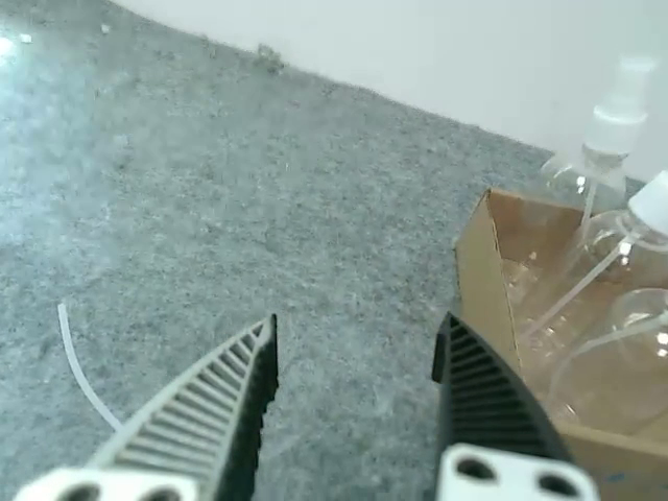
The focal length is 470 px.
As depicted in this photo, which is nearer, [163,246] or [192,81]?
[163,246]

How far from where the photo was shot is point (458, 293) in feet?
0.932

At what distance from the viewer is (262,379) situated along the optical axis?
0.109 meters

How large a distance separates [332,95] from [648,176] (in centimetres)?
29.6

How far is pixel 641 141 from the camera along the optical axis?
0.409m

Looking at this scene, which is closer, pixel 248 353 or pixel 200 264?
pixel 248 353

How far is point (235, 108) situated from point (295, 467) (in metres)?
0.289

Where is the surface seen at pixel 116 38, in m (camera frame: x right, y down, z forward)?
(-0.195, -0.195, 0.429)

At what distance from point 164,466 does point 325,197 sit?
0.259m

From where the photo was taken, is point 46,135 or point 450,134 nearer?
point 46,135

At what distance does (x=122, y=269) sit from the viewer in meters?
0.249

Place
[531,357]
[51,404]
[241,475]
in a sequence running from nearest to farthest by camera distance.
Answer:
[241,475], [51,404], [531,357]

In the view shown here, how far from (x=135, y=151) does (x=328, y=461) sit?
9.42 inches

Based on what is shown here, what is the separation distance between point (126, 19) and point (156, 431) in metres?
0.483

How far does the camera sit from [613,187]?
23.1 centimetres

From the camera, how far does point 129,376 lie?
0.210 metres

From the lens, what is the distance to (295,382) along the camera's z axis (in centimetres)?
22.2

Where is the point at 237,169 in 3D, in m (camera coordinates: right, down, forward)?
(-0.066, -0.059, 0.329)

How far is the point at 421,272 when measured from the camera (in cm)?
29.0

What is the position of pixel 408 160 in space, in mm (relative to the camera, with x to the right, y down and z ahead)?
(62, -75, 380)

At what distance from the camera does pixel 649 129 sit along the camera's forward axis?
402 mm

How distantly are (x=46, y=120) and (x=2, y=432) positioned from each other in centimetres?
22.7

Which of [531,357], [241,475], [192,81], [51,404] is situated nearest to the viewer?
[241,475]
